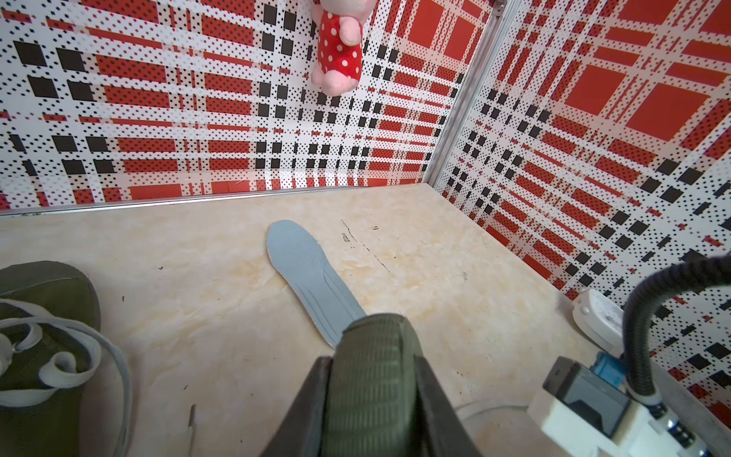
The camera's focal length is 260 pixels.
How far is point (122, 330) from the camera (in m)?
0.255
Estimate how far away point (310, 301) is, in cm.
33.4
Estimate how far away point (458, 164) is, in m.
0.744
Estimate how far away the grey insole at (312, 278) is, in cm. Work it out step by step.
Real span ≈ 6.5 cm
Opposite edges: (294, 292), (331, 266)
Span in the image = √((331 − 294)² + (292 − 266)²) = 45 px
Distance from the camera = focal length × real span ÷ span in the image = 260 × 6.5 ÷ 45 = 37.6 cm
